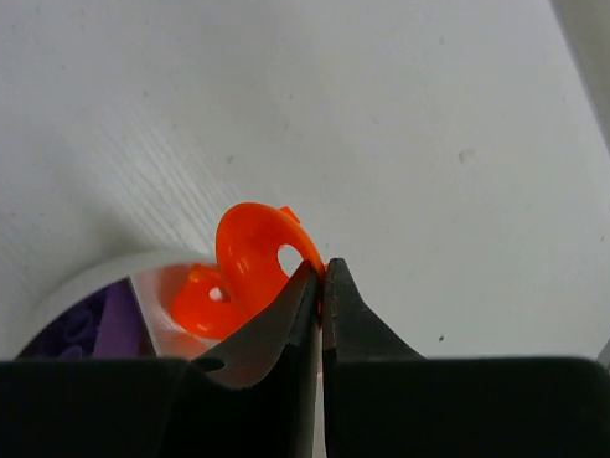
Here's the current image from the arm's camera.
Q1. how far away is point (570,49) from the camera in this shot
Tell me briefly.
A1. About 0.457 m.

Q2. Report the depth difference of point (222,21) with respect to point (86,448). Tell me briefly.
A2. 0.266 m farther.

Q3. please estimate depth for point (170,310)
Tell me briefly.
A3. It's 0.202 m away.

